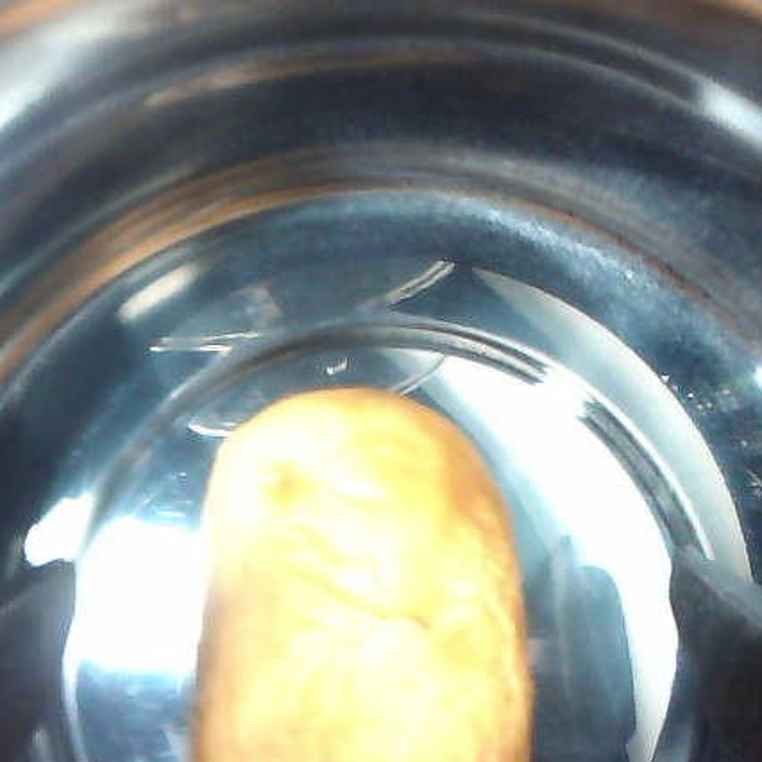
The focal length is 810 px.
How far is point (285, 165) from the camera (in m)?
0.14
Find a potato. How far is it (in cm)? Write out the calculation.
Position in the image: (367, 685)
Edges: (208, 601), (521, 601)
Span in pixels = 521 - 208 = 313 px
Actual span: about 4.3 cm
Distance = focal length * actual span / span in pixels = 810 * 4.3 / 313 = 11.1 cm
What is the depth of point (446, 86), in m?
0.12
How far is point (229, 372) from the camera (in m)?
0.17
